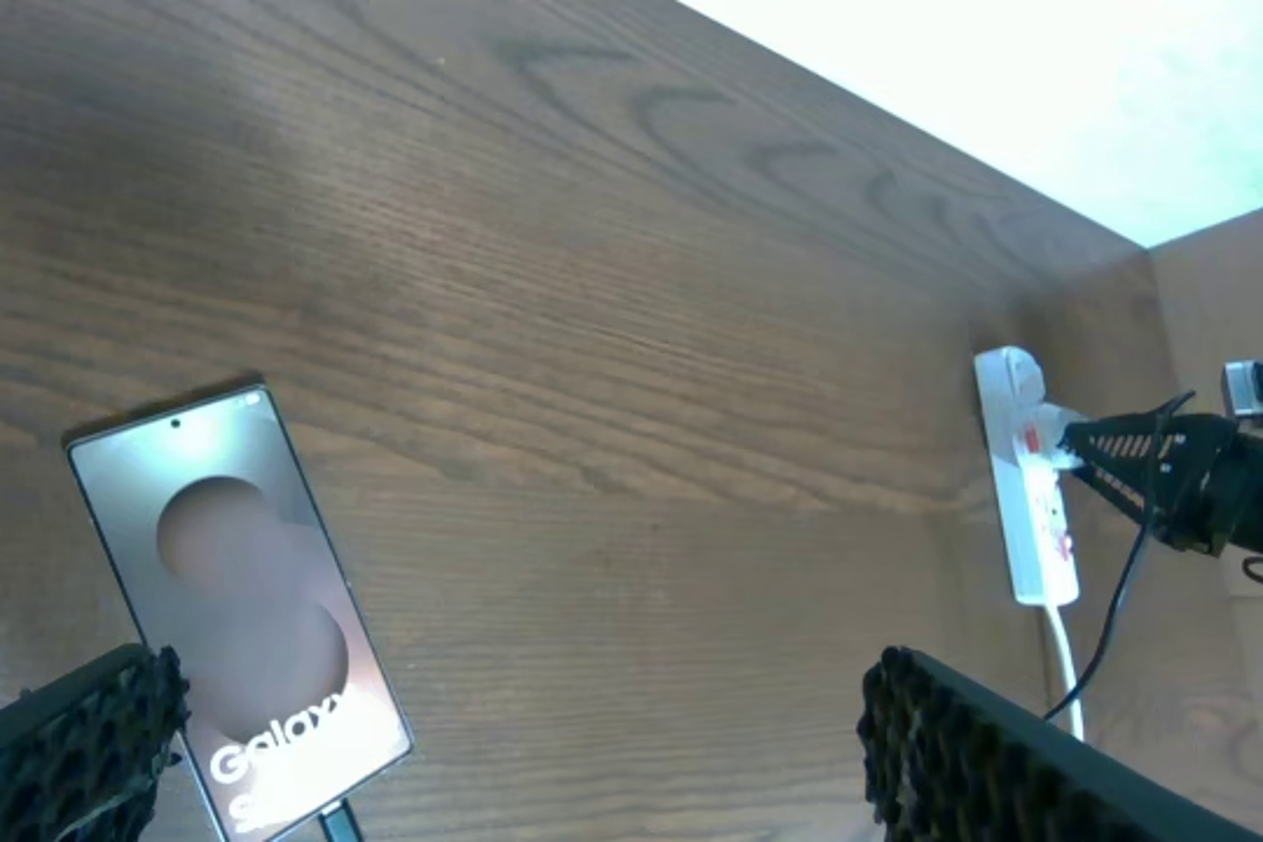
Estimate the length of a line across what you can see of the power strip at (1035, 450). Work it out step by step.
True size ≈ 20.2 cm
Edge pixels: (1018, 350), (1061, 603)
Size in the image = √((1061 − 1018)² + (603 − 350)²) = 257 px
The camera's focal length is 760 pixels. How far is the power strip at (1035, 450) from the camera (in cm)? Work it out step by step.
Depth = focal length × true size ÷ size in the image = 760 × 20.2 ÷ 257 = 59.7 cm
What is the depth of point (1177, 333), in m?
0.88
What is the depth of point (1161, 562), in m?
0.74
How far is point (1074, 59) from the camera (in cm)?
60.5
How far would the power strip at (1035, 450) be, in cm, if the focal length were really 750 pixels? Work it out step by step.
Depth = focal length × true size ÷ size in the image = 750 × 20.2 ÷ 257 = 58.9 cm
